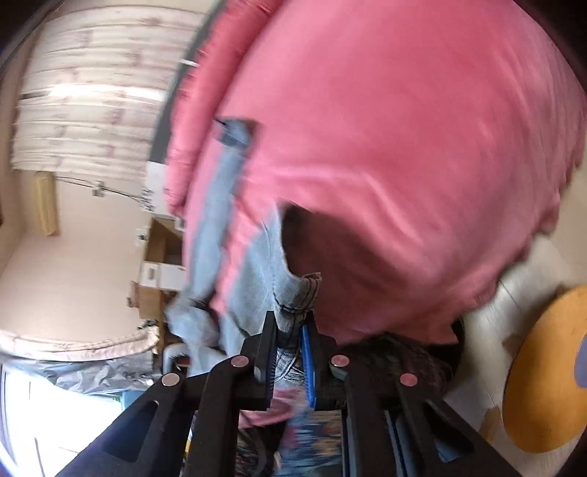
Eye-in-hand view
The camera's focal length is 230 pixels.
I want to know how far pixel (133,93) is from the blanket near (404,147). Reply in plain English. My estimate is 217cm.
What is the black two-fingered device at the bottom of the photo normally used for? Gripping and picking things up
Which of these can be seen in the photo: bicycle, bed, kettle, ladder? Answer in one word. Bed
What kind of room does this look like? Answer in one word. Bedroom
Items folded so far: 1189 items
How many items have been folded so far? 1189 items
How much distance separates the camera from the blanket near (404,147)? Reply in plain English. That's 14cm.
